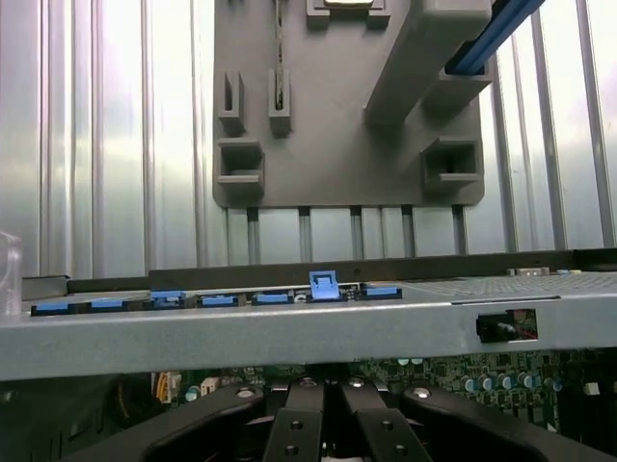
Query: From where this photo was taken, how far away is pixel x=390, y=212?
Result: 29.6cm.
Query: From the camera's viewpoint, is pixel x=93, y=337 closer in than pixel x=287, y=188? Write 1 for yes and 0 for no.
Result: 1
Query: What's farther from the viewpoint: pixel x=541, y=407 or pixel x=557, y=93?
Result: Pixel x=557, y=93.
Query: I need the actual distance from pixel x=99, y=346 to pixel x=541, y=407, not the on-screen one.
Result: 28.0cm.
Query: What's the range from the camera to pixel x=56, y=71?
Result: 29.8cm.
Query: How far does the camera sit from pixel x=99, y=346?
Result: 11.7cm.
